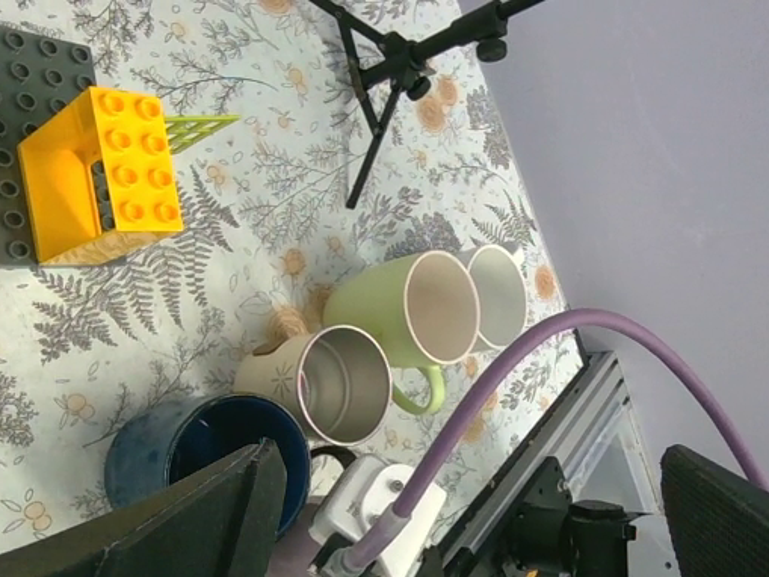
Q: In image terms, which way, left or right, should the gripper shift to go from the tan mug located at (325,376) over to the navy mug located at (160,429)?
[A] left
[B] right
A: [A] left
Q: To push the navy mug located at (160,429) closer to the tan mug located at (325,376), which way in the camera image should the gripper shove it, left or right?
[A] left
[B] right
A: [B] right
